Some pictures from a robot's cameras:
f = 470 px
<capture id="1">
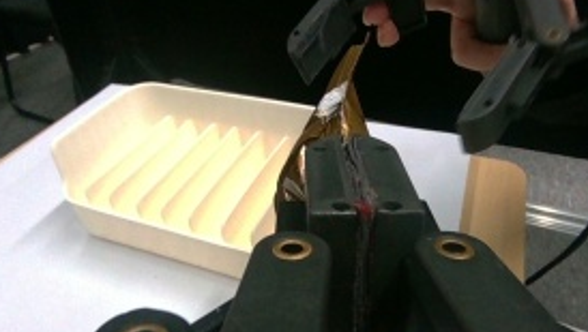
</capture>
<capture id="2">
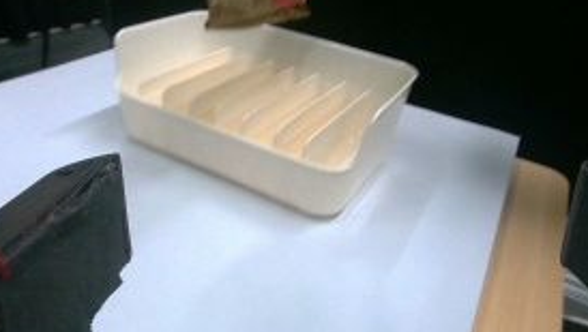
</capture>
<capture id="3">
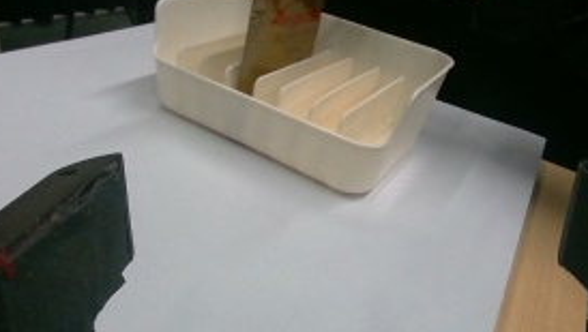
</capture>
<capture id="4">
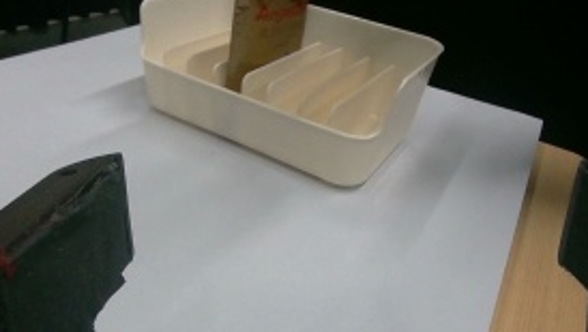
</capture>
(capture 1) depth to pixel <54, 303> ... 37.6 cm.
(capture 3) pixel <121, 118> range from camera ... 39.9 cm.
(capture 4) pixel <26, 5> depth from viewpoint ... 233.4 cm.
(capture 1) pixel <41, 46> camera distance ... 263.9 cm.
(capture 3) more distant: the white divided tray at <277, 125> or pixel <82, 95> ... Pixel <82, 95>.
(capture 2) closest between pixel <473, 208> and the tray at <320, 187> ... The tray at <320, 187>.
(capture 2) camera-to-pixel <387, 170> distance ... 43.1 cm.
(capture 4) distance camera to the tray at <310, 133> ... 33.4 cm.
